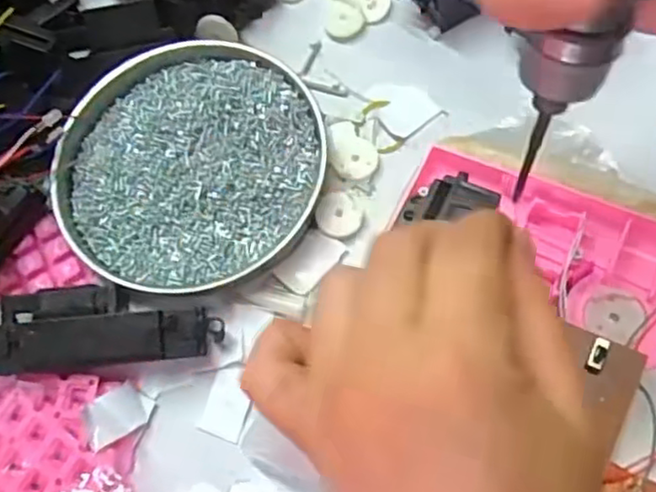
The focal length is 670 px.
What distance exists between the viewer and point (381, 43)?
37.1cm

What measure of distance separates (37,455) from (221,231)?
0.425ft

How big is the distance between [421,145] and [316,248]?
0.08m

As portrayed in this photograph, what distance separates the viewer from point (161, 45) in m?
0.36

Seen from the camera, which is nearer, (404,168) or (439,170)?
(439,170)

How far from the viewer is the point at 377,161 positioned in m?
0.34

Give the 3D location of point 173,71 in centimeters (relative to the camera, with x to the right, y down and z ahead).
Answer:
(-8.3, -9.4, 36.3)

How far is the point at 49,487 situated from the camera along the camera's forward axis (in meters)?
0.28

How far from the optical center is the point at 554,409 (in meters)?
0.18

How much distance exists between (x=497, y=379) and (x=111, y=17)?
29.6 cm

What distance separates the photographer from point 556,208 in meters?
0.29

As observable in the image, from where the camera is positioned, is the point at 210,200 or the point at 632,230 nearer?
the point at 632,230

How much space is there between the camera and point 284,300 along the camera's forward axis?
0.32 m

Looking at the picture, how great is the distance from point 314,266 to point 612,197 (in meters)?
0.14

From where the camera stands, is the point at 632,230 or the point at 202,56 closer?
the point at 632,230

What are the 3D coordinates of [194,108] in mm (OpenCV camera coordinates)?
(-70, -72, 355)

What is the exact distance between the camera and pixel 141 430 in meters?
0.31

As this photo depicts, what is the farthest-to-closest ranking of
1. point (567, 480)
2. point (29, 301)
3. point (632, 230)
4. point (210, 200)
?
point (210, 200), point (29, 301), point (632, 230), point (567, 480)

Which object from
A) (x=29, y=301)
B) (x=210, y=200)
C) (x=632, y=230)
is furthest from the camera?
(x=210, y=200)

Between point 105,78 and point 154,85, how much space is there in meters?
0.03

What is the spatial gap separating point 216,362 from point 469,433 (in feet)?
0.57

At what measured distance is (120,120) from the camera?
359mm

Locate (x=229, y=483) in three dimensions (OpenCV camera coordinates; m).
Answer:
(-0.043, 0.105, 0.298)
